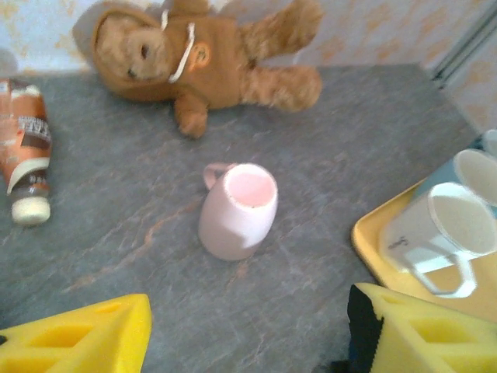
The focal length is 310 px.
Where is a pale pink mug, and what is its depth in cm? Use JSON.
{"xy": [237, 211], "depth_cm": 28.2}
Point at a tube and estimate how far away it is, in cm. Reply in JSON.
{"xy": [27, 155], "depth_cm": 32.1}
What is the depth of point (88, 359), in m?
0.060
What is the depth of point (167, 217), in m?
0.367
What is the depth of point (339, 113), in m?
0.542
